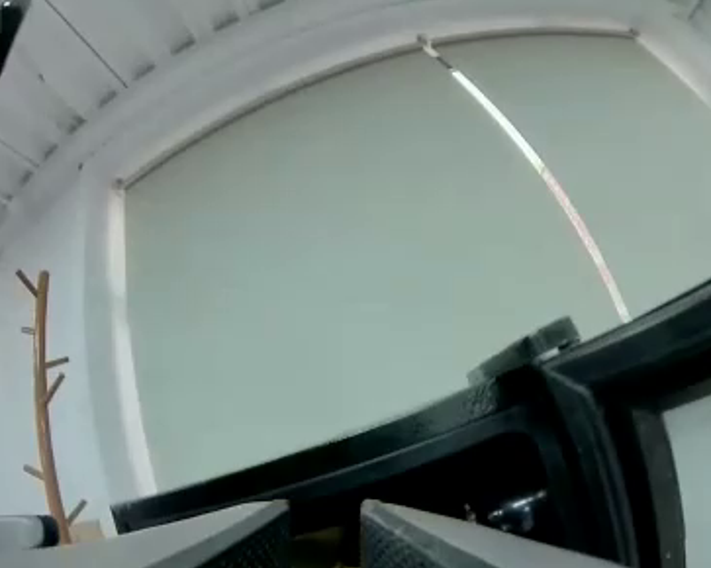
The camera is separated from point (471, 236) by 0.980 metres.
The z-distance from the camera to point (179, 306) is 1.026 metres.
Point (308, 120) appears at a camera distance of 1.280 metres.
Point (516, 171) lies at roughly 1.059 metres from the camera.
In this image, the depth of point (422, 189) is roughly 1.067 metres.
